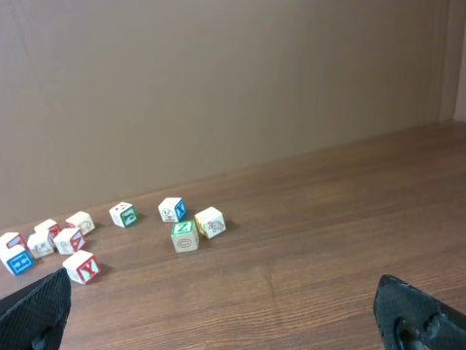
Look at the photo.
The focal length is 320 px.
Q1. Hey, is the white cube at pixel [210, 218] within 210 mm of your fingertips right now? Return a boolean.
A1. false

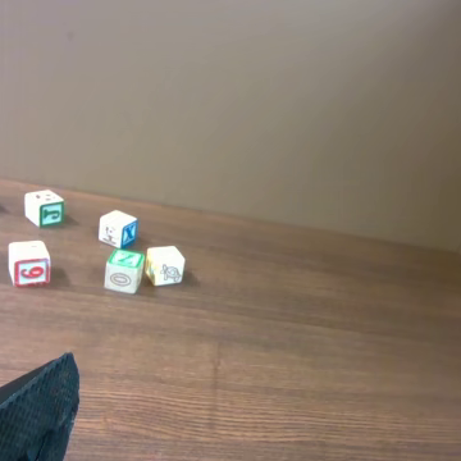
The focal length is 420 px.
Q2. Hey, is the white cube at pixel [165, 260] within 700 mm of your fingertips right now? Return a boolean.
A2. true

